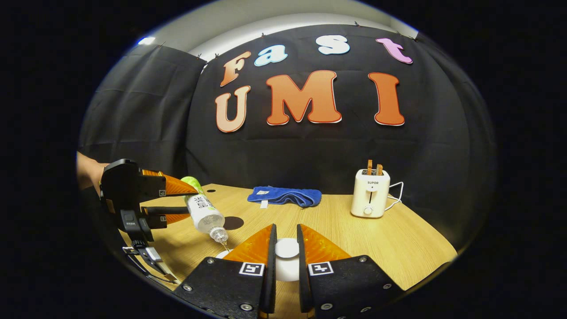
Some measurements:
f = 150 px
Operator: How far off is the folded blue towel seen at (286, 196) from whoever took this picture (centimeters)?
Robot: 54.4 cm
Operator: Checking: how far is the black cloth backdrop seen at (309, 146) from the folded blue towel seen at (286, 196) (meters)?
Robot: 0.248 m
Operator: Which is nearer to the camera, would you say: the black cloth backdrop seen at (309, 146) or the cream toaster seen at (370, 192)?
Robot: The cream toaster
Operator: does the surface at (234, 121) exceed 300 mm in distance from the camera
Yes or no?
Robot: Yes
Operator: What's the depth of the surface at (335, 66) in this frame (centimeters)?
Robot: 44.6 cm
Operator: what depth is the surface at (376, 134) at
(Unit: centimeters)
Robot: 44.0 cm
